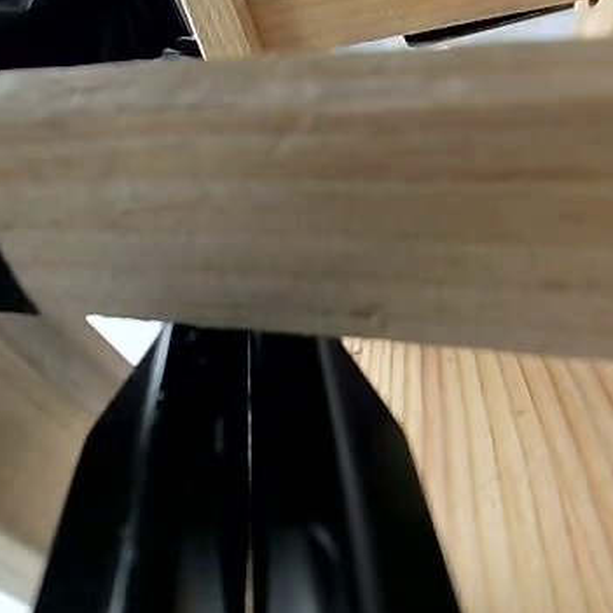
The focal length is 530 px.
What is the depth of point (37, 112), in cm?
5.8
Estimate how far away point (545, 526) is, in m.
0.151
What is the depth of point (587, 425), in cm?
17.3
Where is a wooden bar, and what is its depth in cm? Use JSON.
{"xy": [561, 198], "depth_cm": 4.6}
